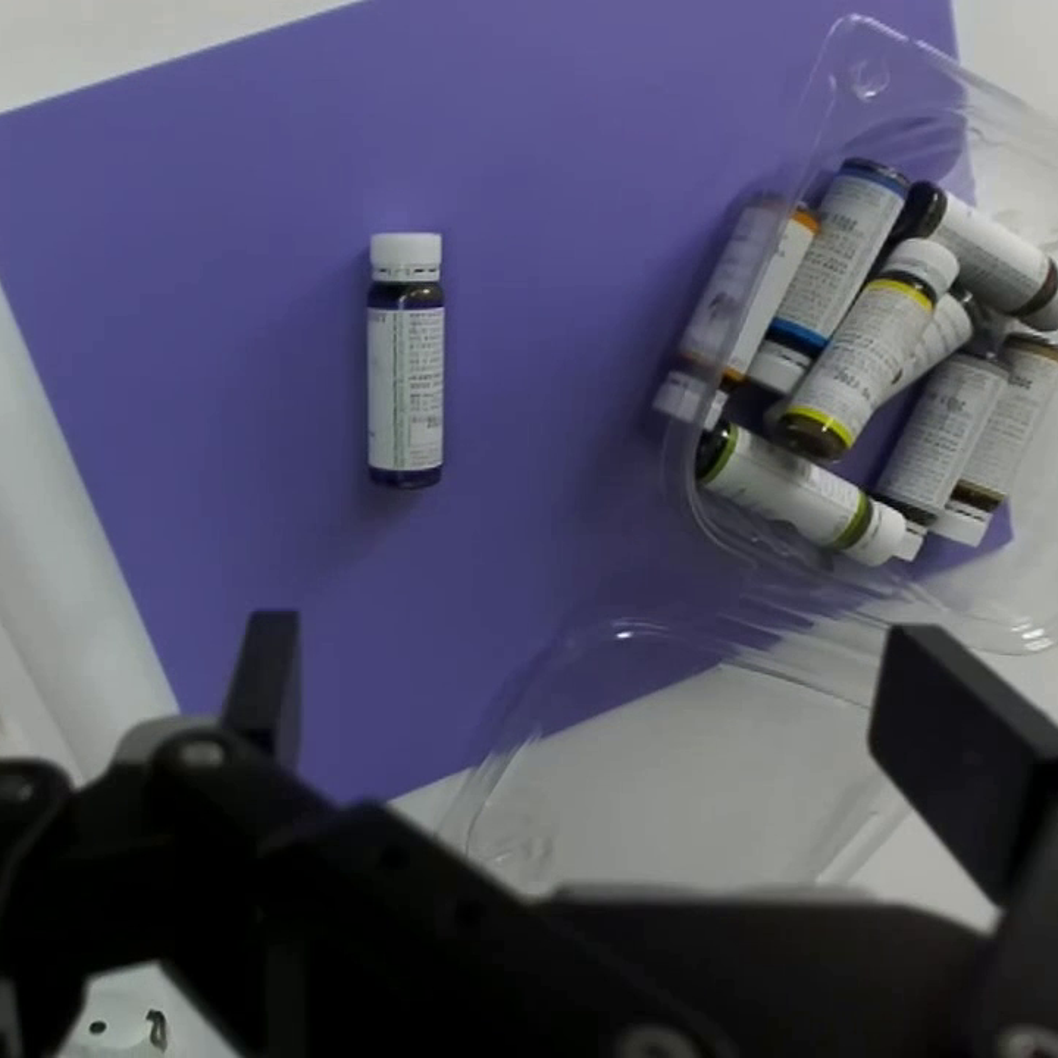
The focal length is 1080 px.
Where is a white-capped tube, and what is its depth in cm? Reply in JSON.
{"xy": [748, 472], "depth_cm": 36.7}
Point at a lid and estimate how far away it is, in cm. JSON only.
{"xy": [409, 252], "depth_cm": 32.7}
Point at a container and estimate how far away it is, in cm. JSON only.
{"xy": [703, 791], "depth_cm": 43.3}
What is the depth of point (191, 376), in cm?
34.0
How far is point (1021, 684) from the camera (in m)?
0.461
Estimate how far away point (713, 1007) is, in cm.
8.3
